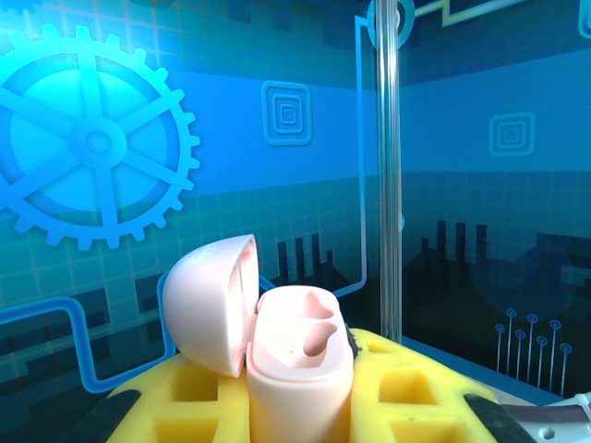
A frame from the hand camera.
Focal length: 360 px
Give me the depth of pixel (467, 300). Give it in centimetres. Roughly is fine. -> 77 centimetres
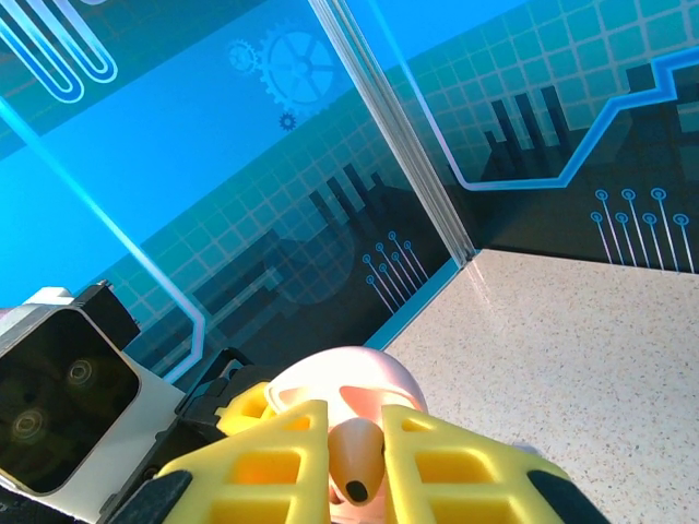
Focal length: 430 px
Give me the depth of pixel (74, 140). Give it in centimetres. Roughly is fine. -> 59 centimetres
